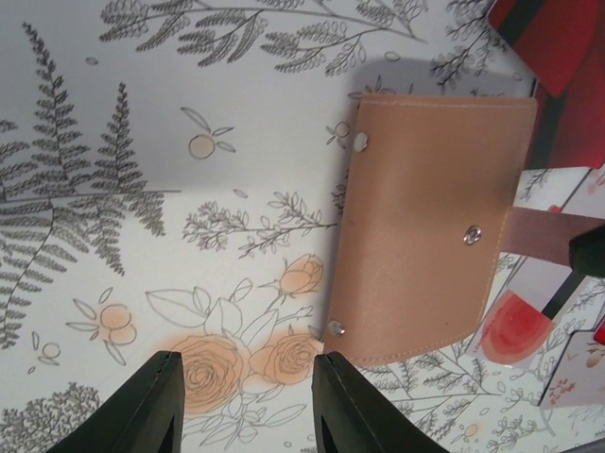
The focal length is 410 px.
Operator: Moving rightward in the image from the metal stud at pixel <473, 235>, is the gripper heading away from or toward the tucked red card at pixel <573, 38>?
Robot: toward
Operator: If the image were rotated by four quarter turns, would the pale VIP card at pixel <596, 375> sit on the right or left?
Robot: right
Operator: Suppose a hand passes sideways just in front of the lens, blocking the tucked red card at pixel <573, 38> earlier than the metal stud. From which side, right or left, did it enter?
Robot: right
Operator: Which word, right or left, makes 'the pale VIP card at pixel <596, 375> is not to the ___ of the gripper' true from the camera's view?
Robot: left
